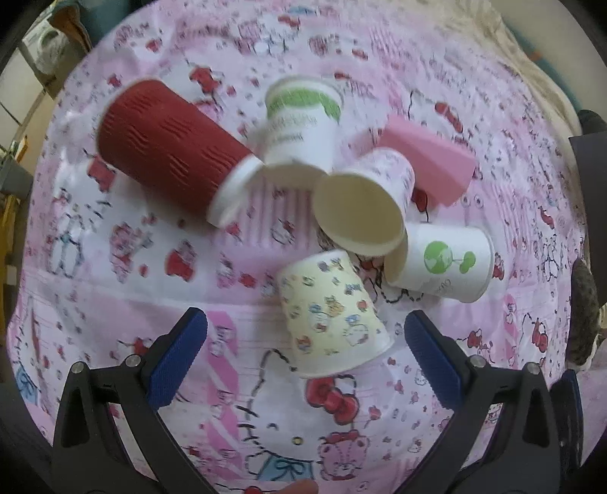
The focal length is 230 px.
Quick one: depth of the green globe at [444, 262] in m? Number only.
0.148
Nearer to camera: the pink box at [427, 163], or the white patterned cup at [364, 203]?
white patterned cup
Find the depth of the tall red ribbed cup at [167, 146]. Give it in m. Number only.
0.122
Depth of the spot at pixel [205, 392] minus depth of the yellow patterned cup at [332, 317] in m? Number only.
0.022
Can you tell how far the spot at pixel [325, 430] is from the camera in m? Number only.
0.148
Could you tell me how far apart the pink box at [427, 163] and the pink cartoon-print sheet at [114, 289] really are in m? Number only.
0.299
